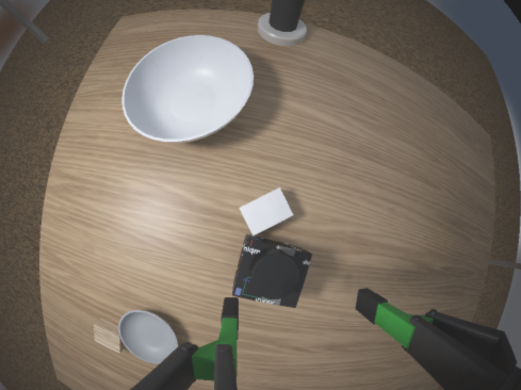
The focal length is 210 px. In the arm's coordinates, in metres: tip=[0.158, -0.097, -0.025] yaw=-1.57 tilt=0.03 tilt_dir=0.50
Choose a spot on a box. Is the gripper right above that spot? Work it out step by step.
Box: at (248, 256)
Where the gripper would land: (285, 282)
Offset right in the picture ≈ -0.034 m
Offset up in the picture ≈ 0.019 m
Picture right, in the arm's axes = (cos(yaw), sin(yaw)) = (cos(-1.57), sin(-1.57)) = (0.001, -1.000)
Picture up, in the arm's axes = (-sin(yaw), cos(yaw)) = (1.000, 0.001)
Move = offset right * picture right + offset up * picture up = -0.034 * (0.001, -1.000) + 0.019 * (1.000, 0.001) = (0.019, 0.034) m
Goal = tip + move = (0.158, -0.097) + (0.019, 0.034) = (0.177, -0.063) m
Length of the move = sqrt(0.019^2 + 0.034^2) = 0.039 m
Lined up (within 0.02 m)? 0.039 >= 0.02, so no
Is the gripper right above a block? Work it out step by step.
Block: at (266, 211)
Where the gripper would land: (285, 282)
Offset right in the picture ≈ -0.012 m
Offset up in the picture ≈ 0.067 m
Picture right, in the arm's axes = (cos(yaw), sin(yaw)) = (cos(-1.57), sin(-1.57)) = (0.001, -1.000)
Picture up, in the arm's axes = (-sin(yaw), cos(yaw)) = (1.000, 0.001)
Move = offset right * picture right + offset up * picture up = -0.012 * (0.001, -1.000) + 0.067 * (1.000, 0.001) = (0.067, 0.012) m
Goal = tip + move = (0.158, -0.097) + (0.067, 0.012) = (0.225, -0.085) m
Length of the move = sqrt(0.067^2 + 0.012^2) = 0.068 m
Lined up (within 0.02 m)? 0.068 >= 0.02, so no
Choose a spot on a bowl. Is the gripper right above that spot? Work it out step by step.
Bowl: at (147, 336)
Where the gripper would land: (285, 282)
Offset right in the picture ≈ -0.189 m
Offset up in the picture ≈ -0.133 m
Picture right, in the arm's axes = (cos(yaw), sin(yaw)) = (cos(-1.57), sin(-1.57)) = (0.001, -1.000)
Picture up, in the arm's axes = (-sin(yaw), cos(yaw)) = (1.000, 0.001)
Move = offset right * picture right + offset up * picture up = -0.189 * (0.001, -1.000) + (-0.133) * (1.000, 0.001) = (-0.133, 0.189) m
Goal = tip + move = (0.158, -0.097) + (-0.133, 0.189) = (0.025, 0.092) m
Length of the move = sqrt((-0.133)^2 + 0.189^2) = 0.231 m
Lined up (within 0.02 m)? 0.231 >= 0.02, so no
